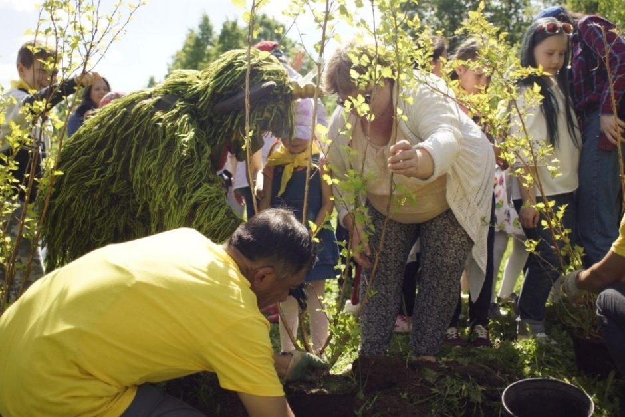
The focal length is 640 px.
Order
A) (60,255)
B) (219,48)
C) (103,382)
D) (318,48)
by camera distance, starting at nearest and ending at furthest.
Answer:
(103,382)
(318,48)
(60,255)
(219,48)

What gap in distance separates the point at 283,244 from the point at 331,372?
5.18 ft

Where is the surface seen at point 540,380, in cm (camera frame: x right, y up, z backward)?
(85, -64, -241)

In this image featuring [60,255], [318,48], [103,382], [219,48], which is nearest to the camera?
[103,382]

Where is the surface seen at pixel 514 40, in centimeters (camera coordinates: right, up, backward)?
(430, 357, -1369)

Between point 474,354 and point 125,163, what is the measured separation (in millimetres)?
2128

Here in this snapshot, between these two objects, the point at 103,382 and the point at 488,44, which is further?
the point at 488,44

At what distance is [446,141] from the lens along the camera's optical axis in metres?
2.64

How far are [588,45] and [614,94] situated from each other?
0.31 meters

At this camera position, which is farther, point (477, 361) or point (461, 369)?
point (477, 361)

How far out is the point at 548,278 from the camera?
3684 millimetres

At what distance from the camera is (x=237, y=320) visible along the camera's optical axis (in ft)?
6.17

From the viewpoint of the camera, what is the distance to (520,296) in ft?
12.4

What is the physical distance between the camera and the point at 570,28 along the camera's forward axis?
3.67 meters

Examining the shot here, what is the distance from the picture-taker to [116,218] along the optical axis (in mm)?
2861

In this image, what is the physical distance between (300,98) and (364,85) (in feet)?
2.23

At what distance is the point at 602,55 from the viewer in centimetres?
348

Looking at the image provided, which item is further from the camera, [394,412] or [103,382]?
[394,412]

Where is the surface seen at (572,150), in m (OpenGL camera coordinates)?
(1.45, 0.32, -3.61)

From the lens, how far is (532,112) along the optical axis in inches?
141

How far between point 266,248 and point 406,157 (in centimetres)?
72

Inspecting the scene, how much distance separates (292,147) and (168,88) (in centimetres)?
112

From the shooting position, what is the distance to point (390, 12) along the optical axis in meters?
2.42
